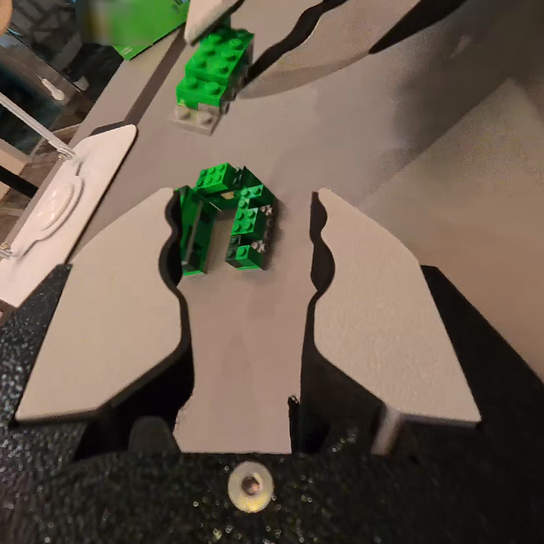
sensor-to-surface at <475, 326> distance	83 mm
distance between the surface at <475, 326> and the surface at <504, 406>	17 mm
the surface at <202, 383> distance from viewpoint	207 mm
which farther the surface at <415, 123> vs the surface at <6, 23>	the surface at <6, 23>
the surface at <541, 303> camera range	139 mm
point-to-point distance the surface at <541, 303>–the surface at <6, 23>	473 mm
